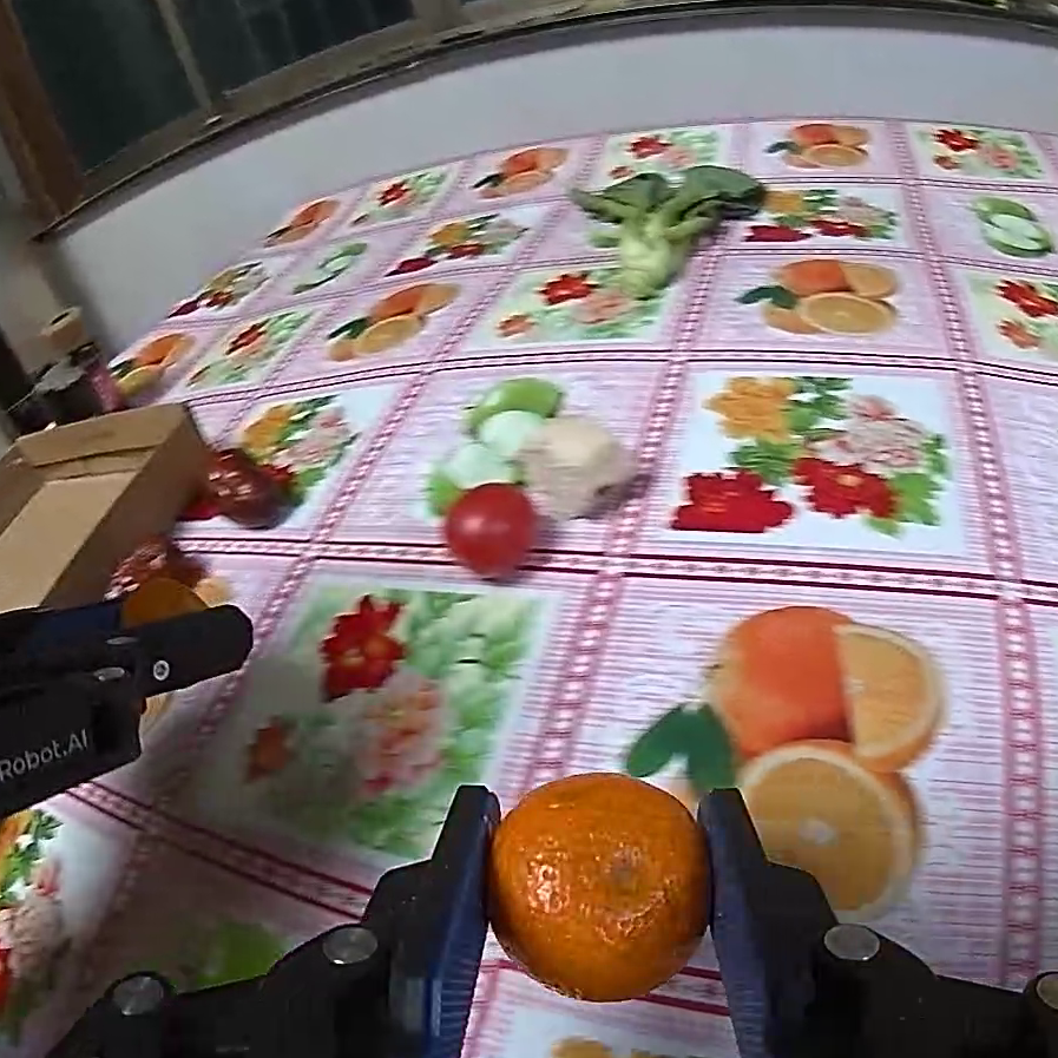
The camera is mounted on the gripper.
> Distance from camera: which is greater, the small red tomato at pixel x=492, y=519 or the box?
box
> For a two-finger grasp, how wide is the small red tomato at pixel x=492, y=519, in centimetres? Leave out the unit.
2.8
